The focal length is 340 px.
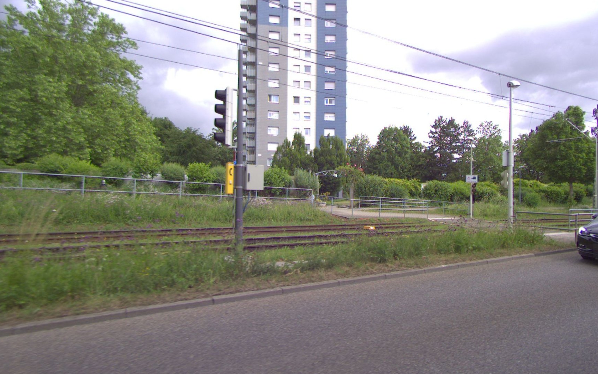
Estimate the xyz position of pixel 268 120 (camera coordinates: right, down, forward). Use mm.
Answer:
(-5540, -11487, 61275)

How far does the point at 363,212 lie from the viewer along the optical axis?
19.4 meters

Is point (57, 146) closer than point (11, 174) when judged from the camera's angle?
No

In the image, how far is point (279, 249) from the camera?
7863 millimetres

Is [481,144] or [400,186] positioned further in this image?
[481,144]

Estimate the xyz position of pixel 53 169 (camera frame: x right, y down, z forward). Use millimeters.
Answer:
(-12192, -813, 17129)

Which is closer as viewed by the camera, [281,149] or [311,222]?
[311,222]

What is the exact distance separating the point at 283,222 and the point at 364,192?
43.9 ft

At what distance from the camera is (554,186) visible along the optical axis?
38.4 meters

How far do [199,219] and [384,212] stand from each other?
35.6 feet

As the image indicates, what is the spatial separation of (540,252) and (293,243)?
251 inches

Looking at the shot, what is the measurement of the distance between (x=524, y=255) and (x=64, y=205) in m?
14.5

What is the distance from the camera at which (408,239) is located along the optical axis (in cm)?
761

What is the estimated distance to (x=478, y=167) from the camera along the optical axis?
228 feet

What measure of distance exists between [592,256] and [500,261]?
2672mm

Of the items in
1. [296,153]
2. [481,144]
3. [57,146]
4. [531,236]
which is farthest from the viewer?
[481,144]

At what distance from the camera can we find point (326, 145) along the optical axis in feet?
162

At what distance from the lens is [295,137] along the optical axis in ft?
173

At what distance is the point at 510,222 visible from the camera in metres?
9.50

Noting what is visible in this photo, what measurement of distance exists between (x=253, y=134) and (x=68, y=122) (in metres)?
44.3

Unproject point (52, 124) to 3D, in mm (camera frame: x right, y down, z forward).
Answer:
(-19892, -4840, 27857)

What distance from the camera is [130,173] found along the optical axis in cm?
1883

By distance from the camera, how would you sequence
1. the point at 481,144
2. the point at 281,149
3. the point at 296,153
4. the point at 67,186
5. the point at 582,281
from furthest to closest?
the point at 481,144 → the point at 281,149 → the point at 296,153 → the point at 67,186 → the point at 582,281
